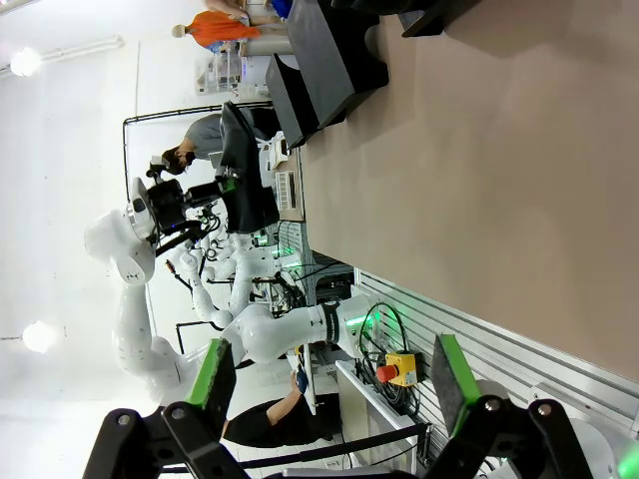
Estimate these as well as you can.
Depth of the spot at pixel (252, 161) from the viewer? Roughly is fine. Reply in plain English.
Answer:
Maybe 682 mm.
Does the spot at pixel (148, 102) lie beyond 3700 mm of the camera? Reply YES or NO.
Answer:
YES
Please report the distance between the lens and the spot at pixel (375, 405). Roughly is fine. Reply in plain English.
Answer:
Its depth is about 948 mm.
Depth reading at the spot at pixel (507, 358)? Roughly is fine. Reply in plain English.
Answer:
Estimated at 514 mm.
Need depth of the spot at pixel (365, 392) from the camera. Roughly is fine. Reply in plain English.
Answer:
Approximately 1030 mm.
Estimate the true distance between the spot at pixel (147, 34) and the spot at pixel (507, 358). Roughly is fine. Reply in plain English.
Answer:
I'd say 6231 mm.
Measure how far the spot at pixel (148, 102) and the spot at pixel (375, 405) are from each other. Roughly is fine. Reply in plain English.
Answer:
About 5446 mm.
